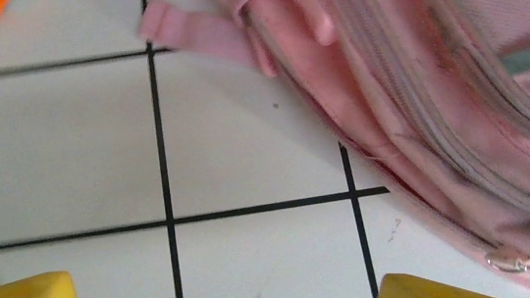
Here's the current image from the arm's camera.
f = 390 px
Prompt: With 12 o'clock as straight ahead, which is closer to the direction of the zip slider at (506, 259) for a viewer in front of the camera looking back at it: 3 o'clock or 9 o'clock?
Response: 9 o'clock

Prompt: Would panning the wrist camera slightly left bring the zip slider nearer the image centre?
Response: no

